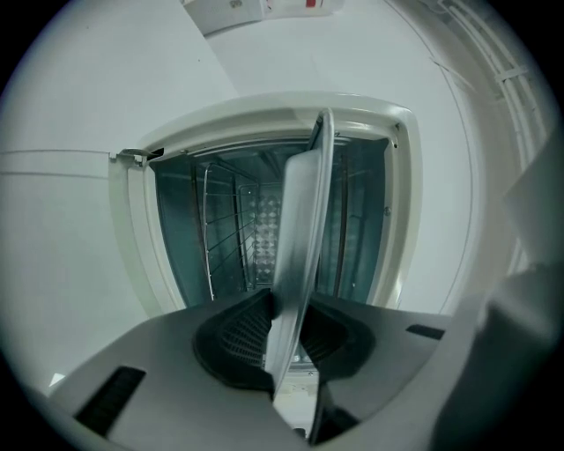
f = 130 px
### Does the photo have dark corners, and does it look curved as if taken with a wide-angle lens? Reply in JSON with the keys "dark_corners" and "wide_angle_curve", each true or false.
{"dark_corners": true, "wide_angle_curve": true}

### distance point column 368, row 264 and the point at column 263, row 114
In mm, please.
152 mm or so.

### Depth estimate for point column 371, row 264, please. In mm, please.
107 mm, roughly.

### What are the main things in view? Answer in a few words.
Gripper, thin pale panel-like object, open chamber, wire rack

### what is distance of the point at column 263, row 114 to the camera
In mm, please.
Approximately 72 mm.

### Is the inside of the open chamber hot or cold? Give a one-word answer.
Unknown

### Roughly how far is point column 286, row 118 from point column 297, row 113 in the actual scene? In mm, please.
The distance is about 8 mm.

